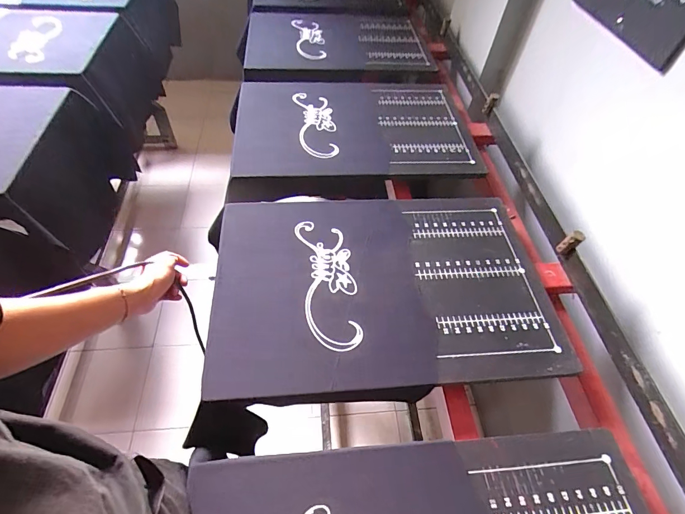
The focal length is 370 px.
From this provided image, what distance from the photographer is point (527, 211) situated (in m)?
1.063

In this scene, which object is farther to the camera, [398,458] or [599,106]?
[599,106]

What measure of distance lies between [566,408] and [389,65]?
1.083 metres

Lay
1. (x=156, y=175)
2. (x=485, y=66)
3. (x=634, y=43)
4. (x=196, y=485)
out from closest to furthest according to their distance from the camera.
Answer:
1. (x=196, y=485)
2. (x=634, y=43)
3. (x=485, y=66)
4. (x=156, y=175)

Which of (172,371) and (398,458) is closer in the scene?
(398,458)

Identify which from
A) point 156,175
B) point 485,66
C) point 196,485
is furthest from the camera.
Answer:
point 156,175

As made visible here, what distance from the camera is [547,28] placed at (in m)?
0.966

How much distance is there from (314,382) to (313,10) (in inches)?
55.42

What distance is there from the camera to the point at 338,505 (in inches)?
18.56

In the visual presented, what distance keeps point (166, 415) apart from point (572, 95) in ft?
5.972

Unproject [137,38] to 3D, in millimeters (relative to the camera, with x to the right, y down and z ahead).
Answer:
(-839, -894, 1514)

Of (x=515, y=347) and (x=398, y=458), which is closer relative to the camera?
(x=398, y=458)

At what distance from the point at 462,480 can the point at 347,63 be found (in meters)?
1.169

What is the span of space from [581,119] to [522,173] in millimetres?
373

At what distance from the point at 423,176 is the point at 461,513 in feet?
2.210

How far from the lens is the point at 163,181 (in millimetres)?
2172

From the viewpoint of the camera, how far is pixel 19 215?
827 mm

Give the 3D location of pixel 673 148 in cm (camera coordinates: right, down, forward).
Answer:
(85.7, -28.0, 96.0)

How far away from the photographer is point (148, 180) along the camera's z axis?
216.2 centimetres

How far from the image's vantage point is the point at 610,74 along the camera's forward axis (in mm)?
981

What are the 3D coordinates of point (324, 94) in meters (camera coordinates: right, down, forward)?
(-0.050, -0.460, 1.046)

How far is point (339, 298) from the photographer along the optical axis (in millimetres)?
664

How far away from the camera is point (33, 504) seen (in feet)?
0.782
